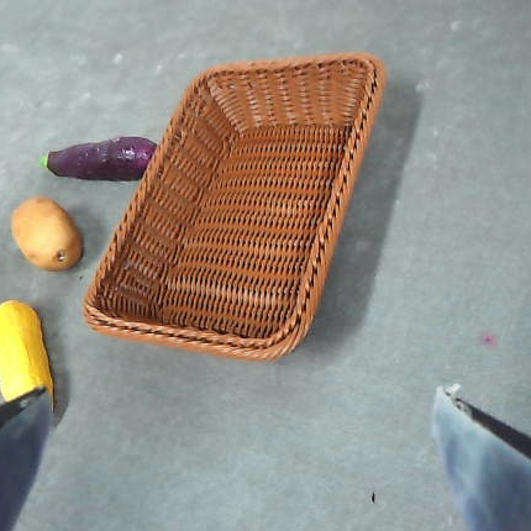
(1) Work out how far the gripper fingertips are from the brown wicker basket located at (242, 201). Give it in centimetres.
Solution: 39.4 centimeters.
(2) The yellow corn cob located at (19, 350) within 20 centimeters of the fingers' ends?
Solution: No.
(3) State the lateral offset of the tan potato located at (46, 234) with respect to the gripper tips. Give it in centimetres.
Solution: Left by 19.5 centimeters.
(4) With 20 centimeters more along my pointing direction, would I still be short of the tan potato located at (46, 234)?
Solution: Yes.
